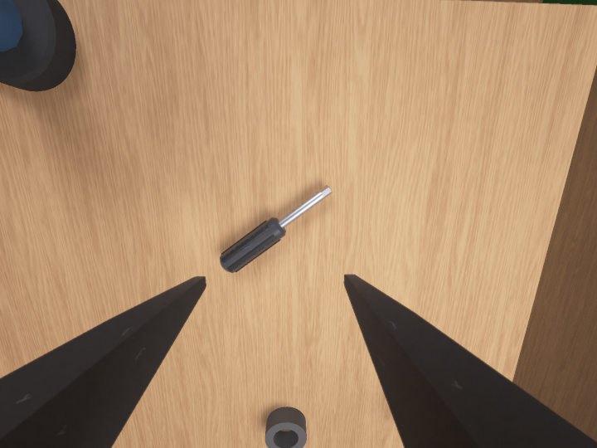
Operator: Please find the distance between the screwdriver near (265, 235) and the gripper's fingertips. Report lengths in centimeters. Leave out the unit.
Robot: 9.0
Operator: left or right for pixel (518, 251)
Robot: right
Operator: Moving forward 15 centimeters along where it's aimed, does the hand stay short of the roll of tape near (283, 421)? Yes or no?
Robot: no
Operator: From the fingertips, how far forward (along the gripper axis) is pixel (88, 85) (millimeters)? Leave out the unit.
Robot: 113
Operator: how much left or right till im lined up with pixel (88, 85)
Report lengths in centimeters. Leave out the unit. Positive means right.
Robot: -17.8
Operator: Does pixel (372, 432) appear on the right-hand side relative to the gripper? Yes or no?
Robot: yes
